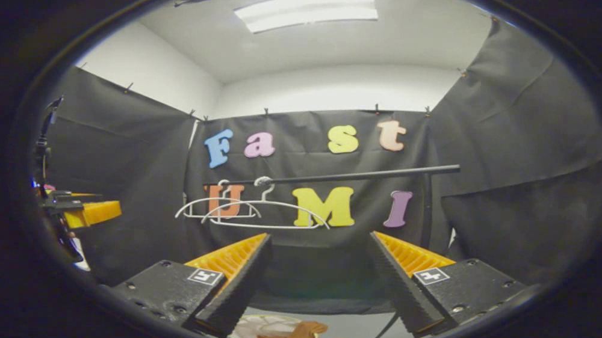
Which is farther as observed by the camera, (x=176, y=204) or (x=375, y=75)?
(x=375, y=75)

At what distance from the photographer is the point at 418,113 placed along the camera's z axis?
102.4 cm

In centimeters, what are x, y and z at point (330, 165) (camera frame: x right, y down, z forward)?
(16.9, -2.3, 106.0)

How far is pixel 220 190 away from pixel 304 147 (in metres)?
0.653

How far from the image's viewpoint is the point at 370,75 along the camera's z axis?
133.3 centimetres

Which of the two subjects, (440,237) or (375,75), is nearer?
(440,237)

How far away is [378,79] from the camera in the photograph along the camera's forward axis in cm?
129.3

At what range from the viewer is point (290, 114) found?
1.176m

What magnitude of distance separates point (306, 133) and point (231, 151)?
499mm

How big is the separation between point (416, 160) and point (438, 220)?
0.453 meters

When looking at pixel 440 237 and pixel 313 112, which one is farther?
pixel 313 112

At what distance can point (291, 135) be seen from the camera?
1150 millimetres

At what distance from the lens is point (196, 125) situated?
1.087 metres

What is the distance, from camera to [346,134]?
3.589 ft

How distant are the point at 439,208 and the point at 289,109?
4.303 feet

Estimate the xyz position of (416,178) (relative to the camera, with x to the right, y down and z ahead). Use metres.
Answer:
(0.704, 0.057, 0.948)

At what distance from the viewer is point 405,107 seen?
1.139 meters

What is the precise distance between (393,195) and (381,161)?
242 mm

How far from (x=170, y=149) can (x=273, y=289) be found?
131.3 centimetres

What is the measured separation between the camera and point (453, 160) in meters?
0.747

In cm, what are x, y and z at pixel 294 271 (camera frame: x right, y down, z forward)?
(-5.8, 75.8, 101.7)
